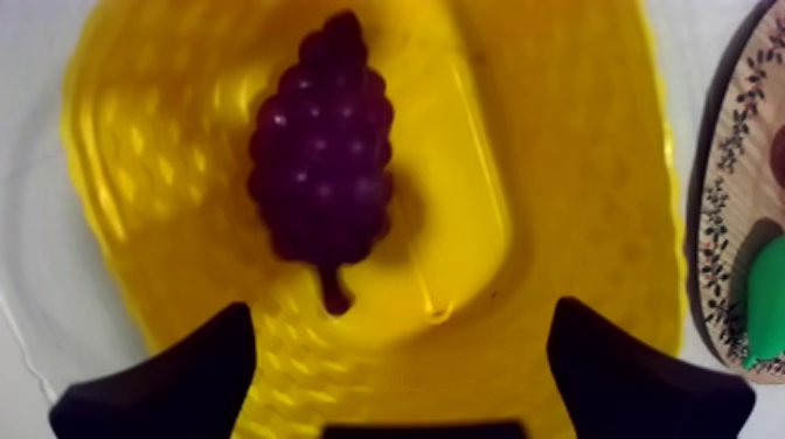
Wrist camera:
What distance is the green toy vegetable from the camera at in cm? 20.9
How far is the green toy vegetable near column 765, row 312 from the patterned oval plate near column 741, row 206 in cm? 7.1
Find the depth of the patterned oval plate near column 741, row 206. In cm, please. 22.3
